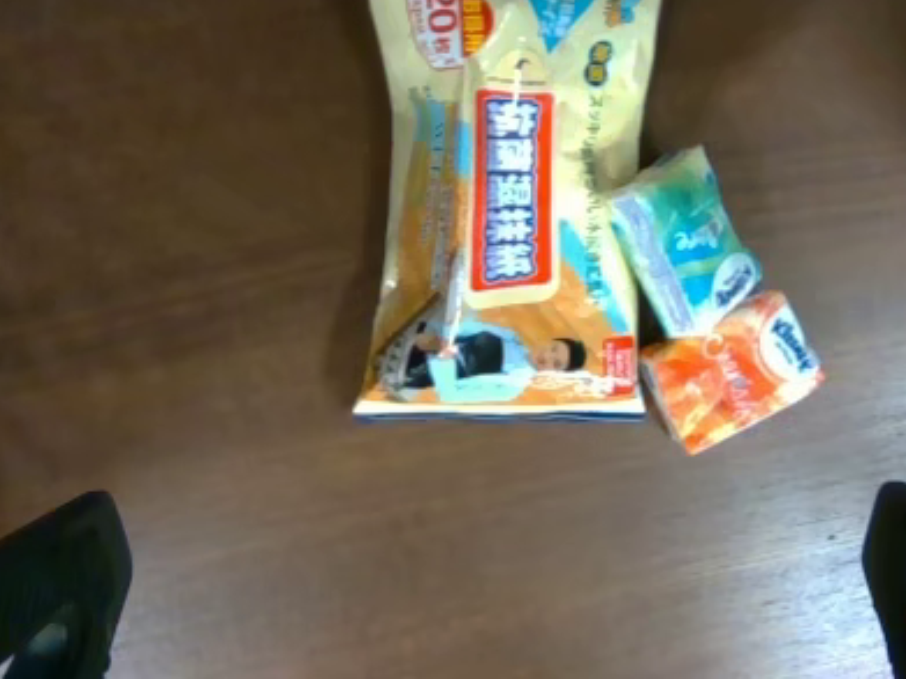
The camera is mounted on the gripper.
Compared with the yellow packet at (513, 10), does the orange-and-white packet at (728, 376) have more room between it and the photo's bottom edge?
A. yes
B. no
B
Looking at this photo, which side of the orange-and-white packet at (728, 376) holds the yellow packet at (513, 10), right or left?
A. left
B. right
A
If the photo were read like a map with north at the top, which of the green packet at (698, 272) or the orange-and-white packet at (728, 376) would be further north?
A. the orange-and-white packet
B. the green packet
B
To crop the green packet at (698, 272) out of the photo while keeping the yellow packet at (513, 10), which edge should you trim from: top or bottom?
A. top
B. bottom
B
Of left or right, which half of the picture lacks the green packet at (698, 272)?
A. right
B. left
B
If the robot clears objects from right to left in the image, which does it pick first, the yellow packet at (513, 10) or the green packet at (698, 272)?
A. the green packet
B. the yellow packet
A
